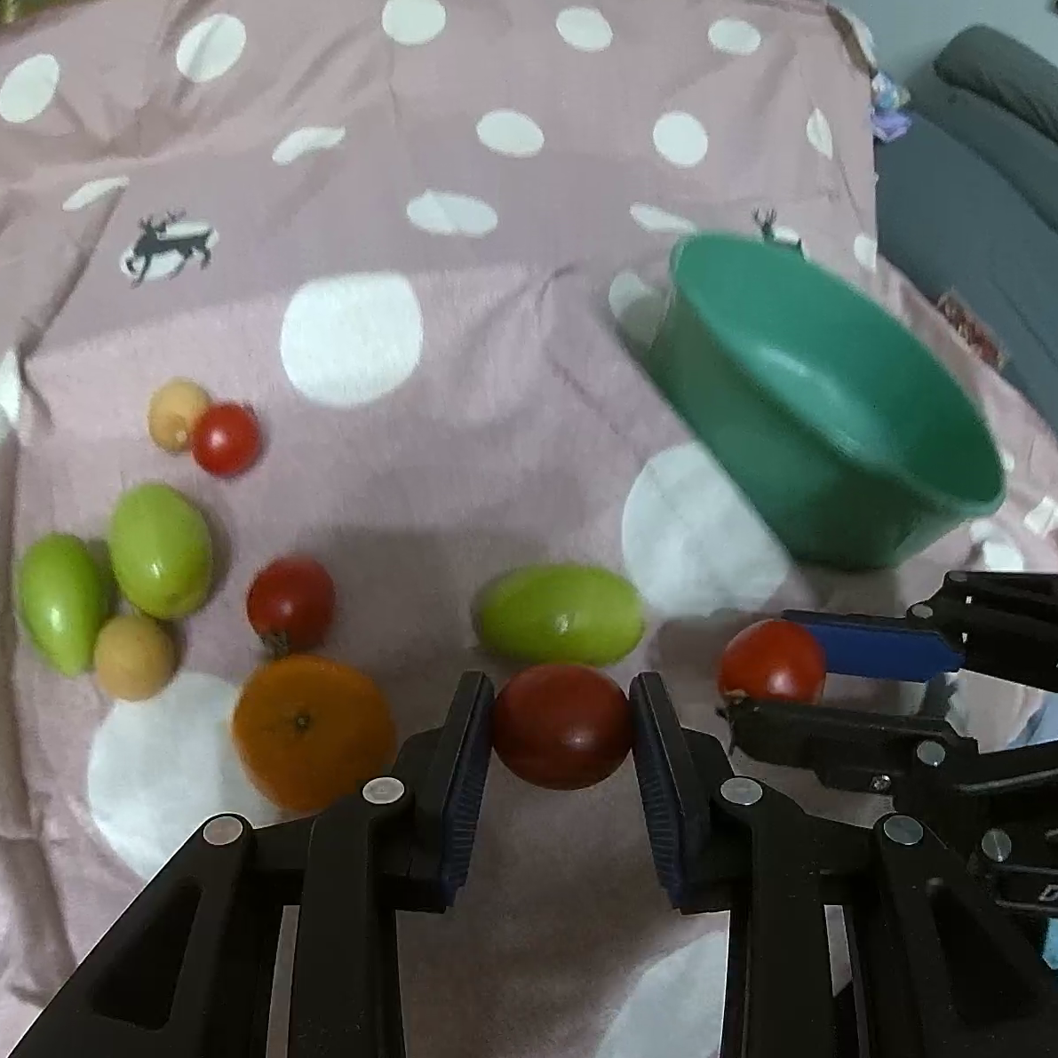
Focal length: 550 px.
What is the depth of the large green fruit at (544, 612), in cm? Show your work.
Physical span ≈ 5.1 cm
Endpoints: (478, 608), (643, 618)
Span in the image = √((643 − 478)² + (618 − 608)²) = 165 px
Depth = focal length × physical span ÷ span in the image = 550 × 5.1 ÷ 165 = 17.0 cm
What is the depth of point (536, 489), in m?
0.21
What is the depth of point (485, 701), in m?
0.11
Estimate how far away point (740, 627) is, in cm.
19.1
